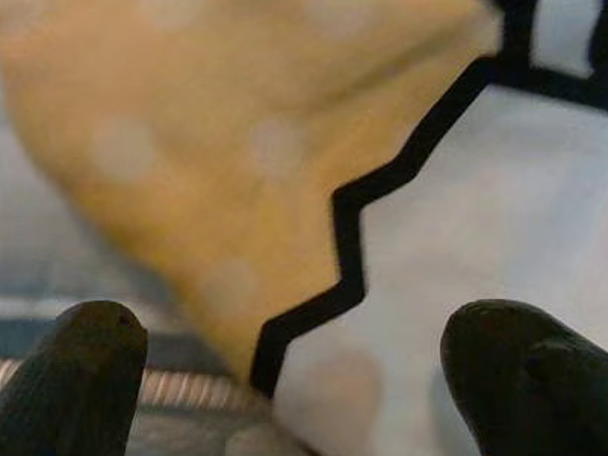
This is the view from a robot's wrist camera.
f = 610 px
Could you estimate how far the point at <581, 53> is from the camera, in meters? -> About 0.117 m.
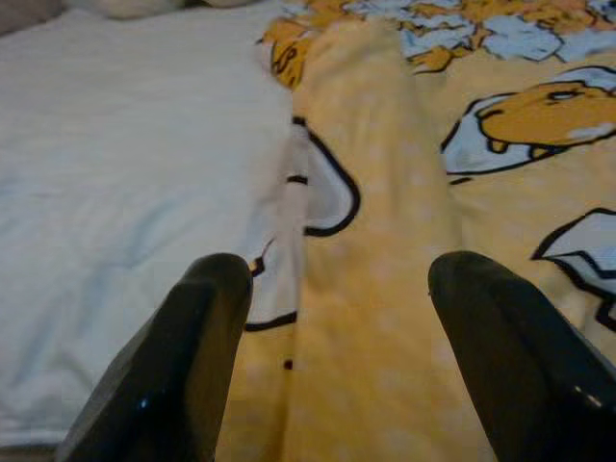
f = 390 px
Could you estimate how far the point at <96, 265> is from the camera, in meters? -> About 0.292 m.
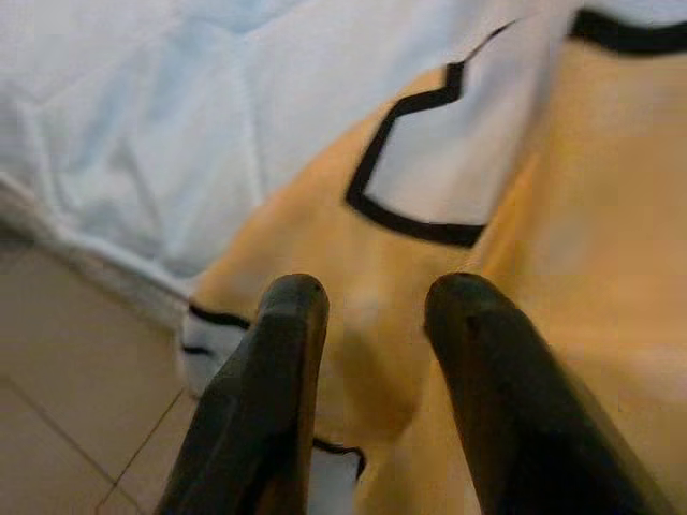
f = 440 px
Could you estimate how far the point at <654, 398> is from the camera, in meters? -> About 0.080 m.
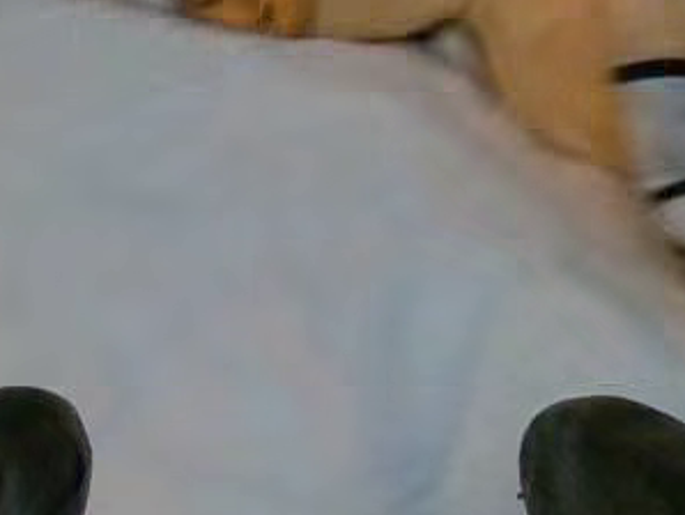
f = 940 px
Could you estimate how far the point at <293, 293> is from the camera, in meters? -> About 0.347 m.
